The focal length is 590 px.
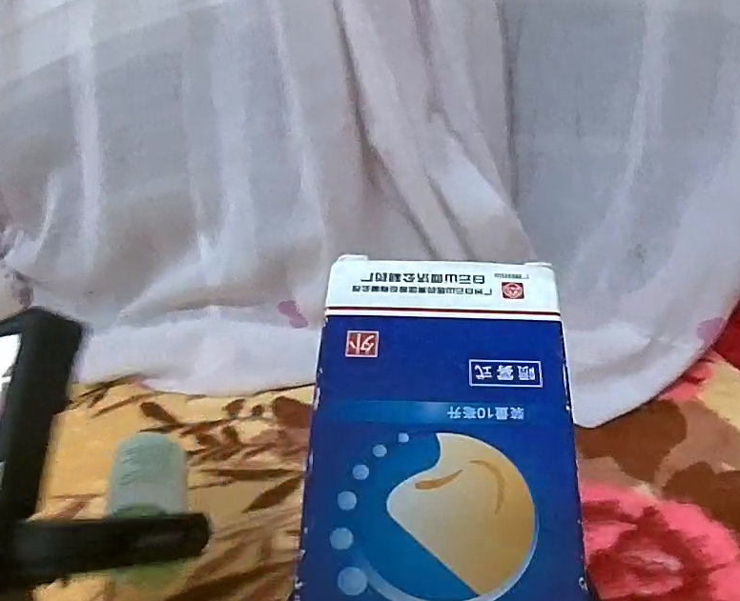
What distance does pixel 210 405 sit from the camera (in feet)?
1.804

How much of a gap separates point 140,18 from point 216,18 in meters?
0.088

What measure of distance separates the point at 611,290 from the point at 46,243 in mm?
631

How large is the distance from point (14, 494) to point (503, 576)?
15.9cm

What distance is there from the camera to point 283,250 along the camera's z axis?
56.2 centimetres

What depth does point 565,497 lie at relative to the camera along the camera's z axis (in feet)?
0.309

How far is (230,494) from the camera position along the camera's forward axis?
0.410m

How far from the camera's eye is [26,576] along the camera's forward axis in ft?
0.493

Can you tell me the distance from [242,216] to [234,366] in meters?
0.151

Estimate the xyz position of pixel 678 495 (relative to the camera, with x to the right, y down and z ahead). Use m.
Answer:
(0.204, 0.122, 0.333)

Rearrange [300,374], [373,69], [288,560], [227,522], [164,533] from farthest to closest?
[300,374] > [373,69] > [227,522] > [288,560] > [164,533]

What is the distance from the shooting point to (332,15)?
465 millimetres

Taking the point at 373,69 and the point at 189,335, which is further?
the point at 189,335

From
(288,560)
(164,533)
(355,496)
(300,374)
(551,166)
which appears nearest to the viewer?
(355,496)

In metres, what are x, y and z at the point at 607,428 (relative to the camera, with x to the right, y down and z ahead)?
(0.187, 0.096, 0.428)

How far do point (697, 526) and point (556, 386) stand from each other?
0.912ft

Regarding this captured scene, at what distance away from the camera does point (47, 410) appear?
0.188 meters

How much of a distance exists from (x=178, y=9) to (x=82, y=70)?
126 millimetres

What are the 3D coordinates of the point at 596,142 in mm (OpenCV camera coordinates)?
(198, -154, 498)

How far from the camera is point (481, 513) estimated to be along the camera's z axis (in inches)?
3.69

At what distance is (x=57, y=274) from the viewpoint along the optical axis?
0.659 meters

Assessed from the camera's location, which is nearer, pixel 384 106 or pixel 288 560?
pixel 288 560

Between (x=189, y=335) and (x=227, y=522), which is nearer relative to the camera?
(x=227, y=522)
